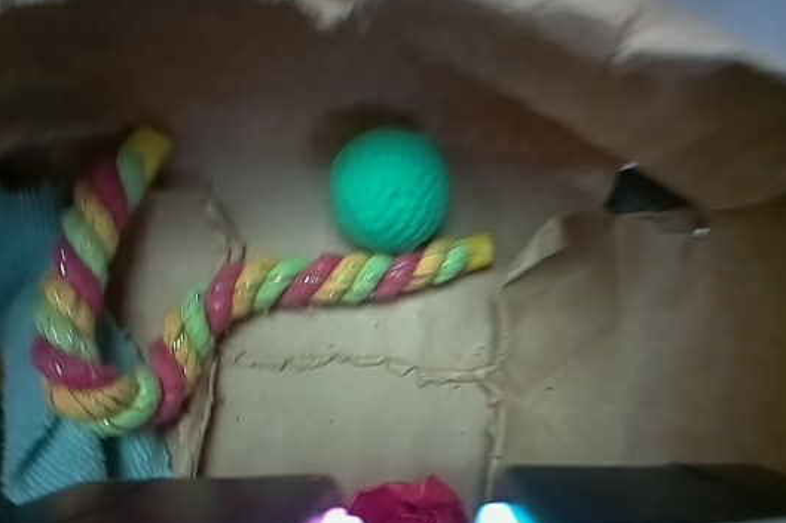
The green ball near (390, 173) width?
Maybe 40 millimetres.
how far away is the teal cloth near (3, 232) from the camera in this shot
Roughly 158 millimetres from the viewpoint.
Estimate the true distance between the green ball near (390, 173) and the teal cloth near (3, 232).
Just about 133 millimetres.
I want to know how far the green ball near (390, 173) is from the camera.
Roughly 158 millimetres.
